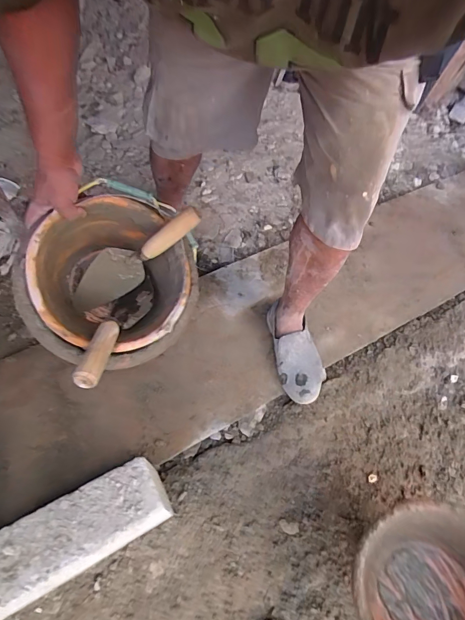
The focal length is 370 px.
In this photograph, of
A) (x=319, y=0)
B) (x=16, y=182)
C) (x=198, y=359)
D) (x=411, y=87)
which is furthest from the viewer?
(x=16, y=182)

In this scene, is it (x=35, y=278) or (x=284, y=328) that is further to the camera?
(x=284, y=328)

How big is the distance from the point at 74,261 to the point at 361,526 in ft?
2.630

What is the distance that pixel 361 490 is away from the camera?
81.3cm

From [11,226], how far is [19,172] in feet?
1.172

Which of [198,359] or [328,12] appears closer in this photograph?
[328,12]

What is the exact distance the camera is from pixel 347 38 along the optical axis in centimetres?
27.4

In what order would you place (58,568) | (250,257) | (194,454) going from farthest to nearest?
(250,257), (194,454), (58,568)

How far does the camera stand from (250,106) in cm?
65.9

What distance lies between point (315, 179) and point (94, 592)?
826mm

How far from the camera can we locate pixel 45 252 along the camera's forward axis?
1.954ft

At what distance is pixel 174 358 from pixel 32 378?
12.67 inches

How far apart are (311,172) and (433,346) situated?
2.126ft

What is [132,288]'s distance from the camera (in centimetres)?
72.2

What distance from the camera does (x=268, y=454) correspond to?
81.7 centimetres

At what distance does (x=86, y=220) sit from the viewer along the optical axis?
63.5 centimetres

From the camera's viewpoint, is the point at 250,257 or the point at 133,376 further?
the point at 250,257

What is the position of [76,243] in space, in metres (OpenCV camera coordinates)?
(-0.275, -0.118, 0.672)

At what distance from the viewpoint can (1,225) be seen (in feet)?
3.341

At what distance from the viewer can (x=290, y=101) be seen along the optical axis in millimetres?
1459

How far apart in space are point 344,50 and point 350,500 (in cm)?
82.8

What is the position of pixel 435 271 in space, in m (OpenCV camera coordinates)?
(0.604, -0.113, 1.075)

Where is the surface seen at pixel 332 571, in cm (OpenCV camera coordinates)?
(20.5, 53.2, 74.0)
